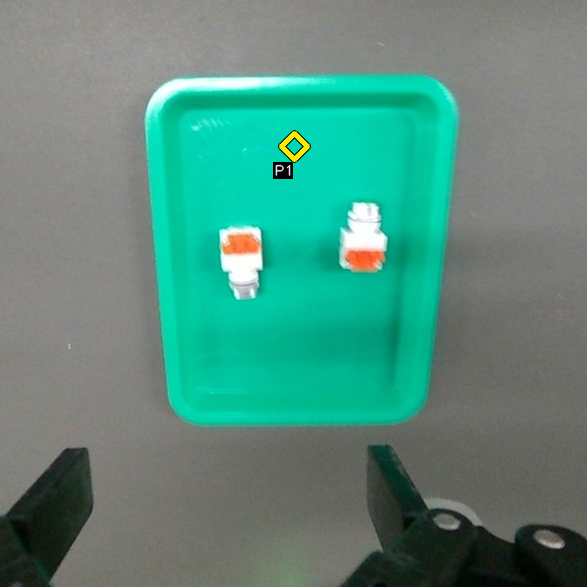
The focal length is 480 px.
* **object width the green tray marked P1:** 26.4 cm.
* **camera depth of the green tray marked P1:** 43.0 cm.
